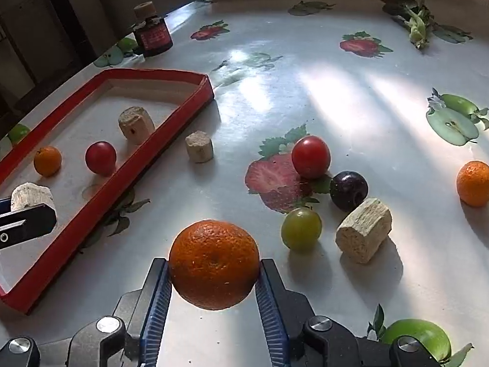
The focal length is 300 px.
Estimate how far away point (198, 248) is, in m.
0.112
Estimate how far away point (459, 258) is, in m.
0.150
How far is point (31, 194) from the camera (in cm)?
17.6
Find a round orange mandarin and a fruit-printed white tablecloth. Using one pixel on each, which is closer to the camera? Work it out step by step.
Round orange mandarin: at (213, 265), depth ~ 10.8 cm
Fruit-printed white tablecloth: at (375, 95), depth ~ 27.1 cm
Comparison: 10.8 < 27.1
Closer: round orange mandarin
